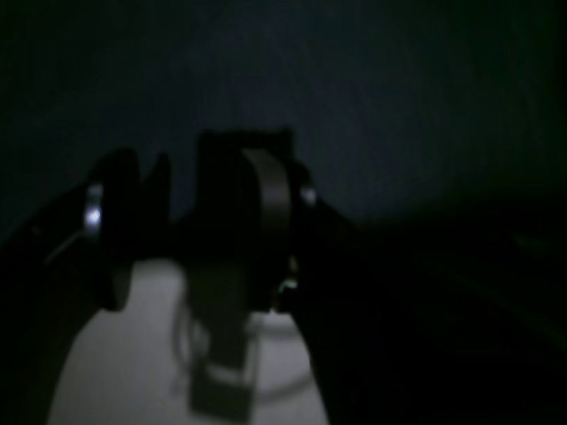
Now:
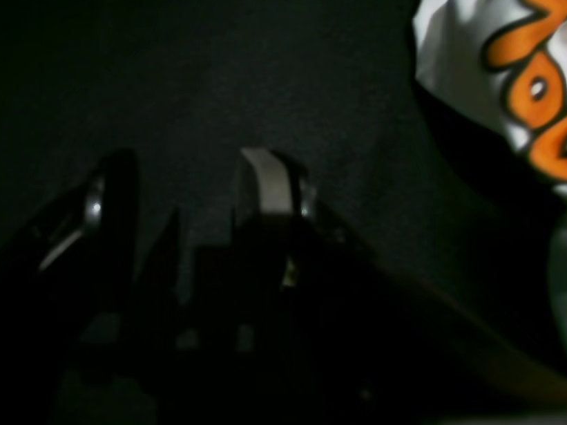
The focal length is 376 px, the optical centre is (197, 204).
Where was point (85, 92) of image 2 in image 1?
out of view
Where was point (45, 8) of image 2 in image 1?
out of view
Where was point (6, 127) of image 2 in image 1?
out of view
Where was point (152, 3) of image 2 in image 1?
out of view
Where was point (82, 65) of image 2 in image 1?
out of view
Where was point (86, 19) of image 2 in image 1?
out of view
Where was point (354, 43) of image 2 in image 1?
out of view
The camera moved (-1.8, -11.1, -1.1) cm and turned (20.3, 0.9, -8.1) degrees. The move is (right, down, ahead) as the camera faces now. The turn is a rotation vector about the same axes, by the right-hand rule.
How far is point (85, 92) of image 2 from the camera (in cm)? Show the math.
Match in image 1: out of view, so can't triangulate
Estimated depth ~ 28.9 cm
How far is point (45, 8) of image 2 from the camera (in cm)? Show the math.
Match in image 1: out of view, so can't triangulate
Estimated depth ~ 34.7 cm
